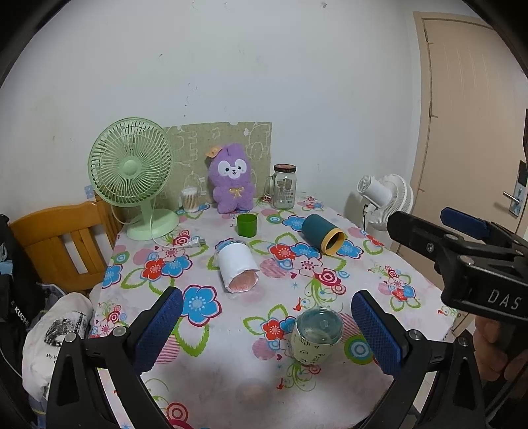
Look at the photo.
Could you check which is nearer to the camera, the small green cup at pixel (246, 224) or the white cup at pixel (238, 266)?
Between the small green cup at pixel (246, 224) and the white cup at pixel (238, 266), the one closer to the camera is the white cup.
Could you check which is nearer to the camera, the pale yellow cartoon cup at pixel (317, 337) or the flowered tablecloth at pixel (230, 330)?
Between the pale yellow cartoon cup at pixel (317, 337) and the flowered tablecloth at pixel (230, 330), the one closer to the camera is the pale yellow cartoon cup.
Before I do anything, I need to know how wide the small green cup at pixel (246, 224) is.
The true width of the small green cup at pixel (246, 224) is 0.052 metres.
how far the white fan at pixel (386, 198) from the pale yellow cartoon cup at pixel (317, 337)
A string stretched from the white fan at pixel (386, 198) to the pale yellow cartoon cup at pixel (317, 337) would measure 0.812 metres.
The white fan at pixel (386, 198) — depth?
The white fan at pixel (386, 198) is at a depth of 0.801 metres.
